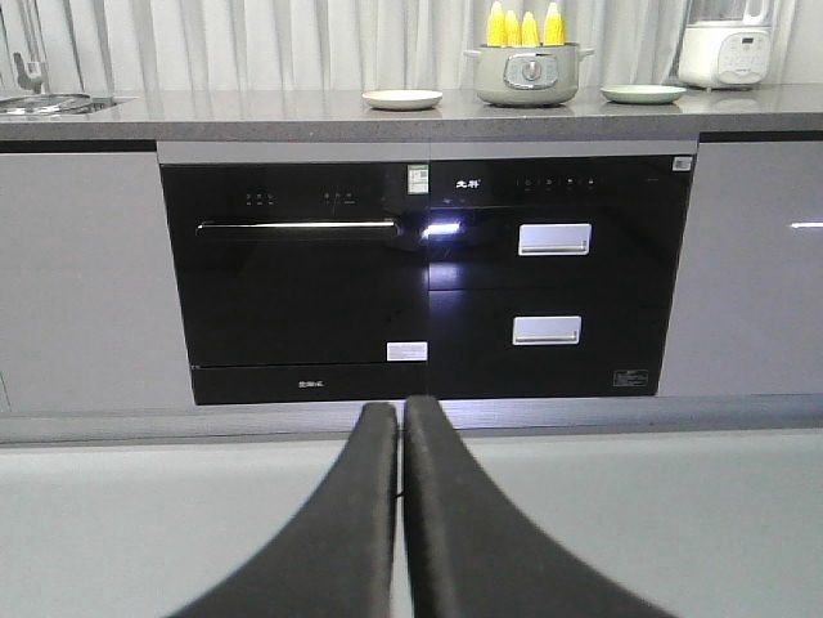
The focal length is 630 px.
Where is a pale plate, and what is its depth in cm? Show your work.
Pixel: (401, 98)
Opposite edges: (364, 101), (440, 101)
Span in pixels = 440 - 364 = 76 px
True span ≈ 17.6 cm
Distance = focal length * true span / span in pixels = 630 * 17.6 / 76 = 145.9 cm
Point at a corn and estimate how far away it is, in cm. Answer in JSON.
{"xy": [525, 26], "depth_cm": 157.2}
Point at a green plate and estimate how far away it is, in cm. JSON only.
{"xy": [642, 93], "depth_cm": 147.4}
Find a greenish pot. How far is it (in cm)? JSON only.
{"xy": [527, 75], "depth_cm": 141.1}
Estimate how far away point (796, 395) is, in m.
1.653
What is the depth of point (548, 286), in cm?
151.5
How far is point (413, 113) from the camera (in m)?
1.406
